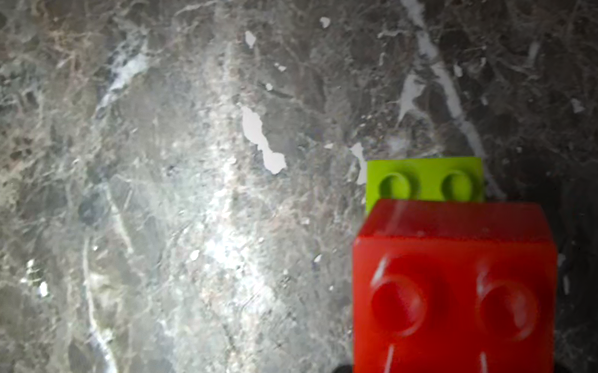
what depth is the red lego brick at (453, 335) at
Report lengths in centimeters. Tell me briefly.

7.6 centimetres, roughly.

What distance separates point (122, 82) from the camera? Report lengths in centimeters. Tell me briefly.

Roughly 24.7 centimetres.

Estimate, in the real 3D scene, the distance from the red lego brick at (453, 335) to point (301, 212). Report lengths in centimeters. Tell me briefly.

Best guess: 14.9 centimetres.

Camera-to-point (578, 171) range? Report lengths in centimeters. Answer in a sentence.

I'd say 18.8 centimetres.

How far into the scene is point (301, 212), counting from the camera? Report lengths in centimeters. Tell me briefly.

About 22.4 centimetres.

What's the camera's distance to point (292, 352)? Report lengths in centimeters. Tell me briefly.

Close to 22.6 centimetres.

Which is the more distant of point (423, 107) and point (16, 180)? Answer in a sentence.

Point (16, 180) is deeper.

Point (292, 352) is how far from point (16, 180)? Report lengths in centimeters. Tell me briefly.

13.8 centimetres or so.

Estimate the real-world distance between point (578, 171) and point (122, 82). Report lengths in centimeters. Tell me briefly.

Somewhere around 20.1 centimetres.

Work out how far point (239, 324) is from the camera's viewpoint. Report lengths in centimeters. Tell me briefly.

23.2 centimetres, roughly.

